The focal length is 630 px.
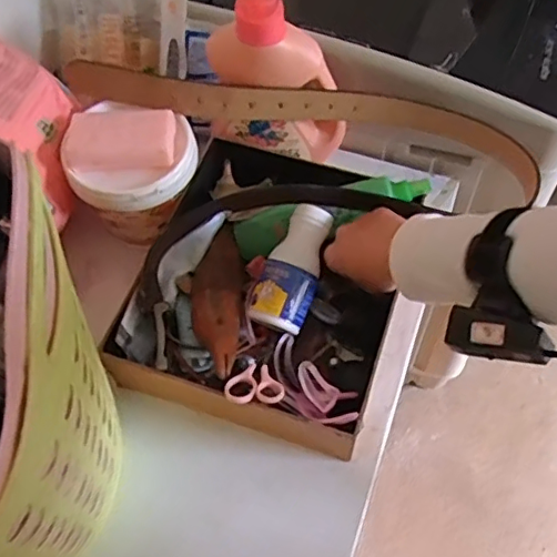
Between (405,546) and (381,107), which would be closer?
(381,107)

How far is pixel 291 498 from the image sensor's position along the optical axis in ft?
1.92

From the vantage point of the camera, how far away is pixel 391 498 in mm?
1269

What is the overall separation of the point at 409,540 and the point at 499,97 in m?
0.92

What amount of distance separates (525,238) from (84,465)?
339 mm

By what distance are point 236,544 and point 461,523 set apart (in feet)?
2.72

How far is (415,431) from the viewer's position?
4.398 ft

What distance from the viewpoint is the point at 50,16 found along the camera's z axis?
2.468 feet

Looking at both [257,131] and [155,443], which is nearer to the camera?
[155,443]

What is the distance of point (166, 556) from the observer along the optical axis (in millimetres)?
573

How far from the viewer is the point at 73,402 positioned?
399 millimetres

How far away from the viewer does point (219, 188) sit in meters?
0.71

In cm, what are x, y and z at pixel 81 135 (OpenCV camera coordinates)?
(-19.1, -13.9, 61.9)

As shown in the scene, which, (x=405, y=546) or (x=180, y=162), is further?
(x=405, y=546)

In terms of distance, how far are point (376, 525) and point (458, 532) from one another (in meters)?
0.16

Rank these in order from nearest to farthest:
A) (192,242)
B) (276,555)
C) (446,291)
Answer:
(446,291) < (276,555) < (192,242)

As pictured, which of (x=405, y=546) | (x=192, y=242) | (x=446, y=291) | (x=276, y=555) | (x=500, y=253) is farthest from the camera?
(x=405, y=546)

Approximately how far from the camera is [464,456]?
1.33 m

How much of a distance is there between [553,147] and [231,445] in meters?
0.47

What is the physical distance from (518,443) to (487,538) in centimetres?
20.4

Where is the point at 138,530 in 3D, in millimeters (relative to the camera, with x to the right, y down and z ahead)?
(-126, 228, 581)

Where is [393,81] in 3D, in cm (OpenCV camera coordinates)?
(12.5, -21.5, 67.7)

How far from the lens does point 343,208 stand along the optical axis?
0.64 m
